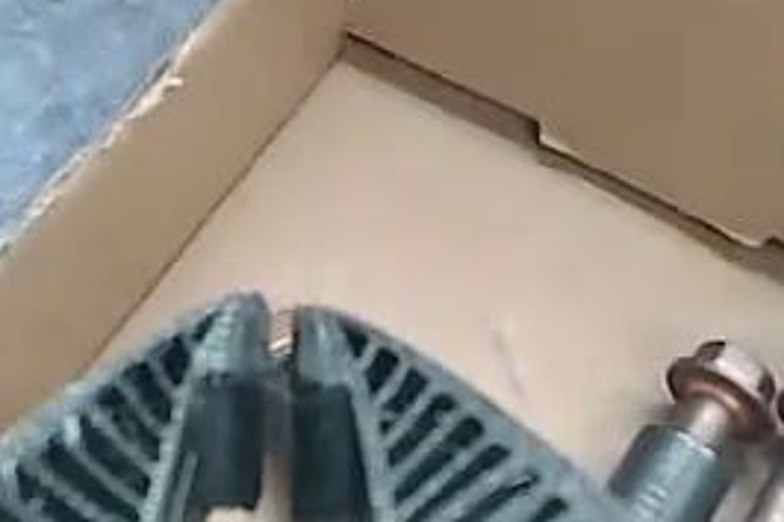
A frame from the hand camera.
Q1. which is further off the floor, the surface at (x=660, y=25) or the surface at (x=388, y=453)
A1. The surface at (x=388, y=453) is higher.

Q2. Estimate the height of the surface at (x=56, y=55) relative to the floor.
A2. Its height is 0 millimetres.

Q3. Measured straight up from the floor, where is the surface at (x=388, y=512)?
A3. It's 138 millimetres up.

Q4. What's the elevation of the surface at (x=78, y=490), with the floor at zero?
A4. Its height is 136 millimetres.

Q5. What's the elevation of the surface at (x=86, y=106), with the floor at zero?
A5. It's 0 millimetres up.

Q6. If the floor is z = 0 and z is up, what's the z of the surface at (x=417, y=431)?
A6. Its height is 133 millimetres.

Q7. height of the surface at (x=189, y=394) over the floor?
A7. Its height is 131 millimetres.

